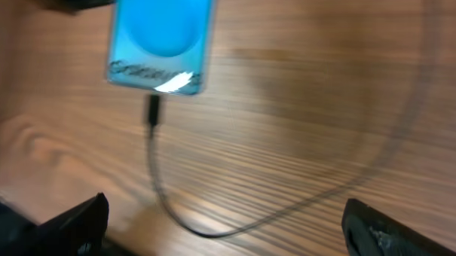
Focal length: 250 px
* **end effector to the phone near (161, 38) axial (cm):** 11
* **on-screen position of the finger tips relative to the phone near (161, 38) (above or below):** below
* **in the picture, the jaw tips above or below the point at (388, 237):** above
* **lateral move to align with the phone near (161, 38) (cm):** 5 to the left
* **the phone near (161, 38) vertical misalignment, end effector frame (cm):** 5 up
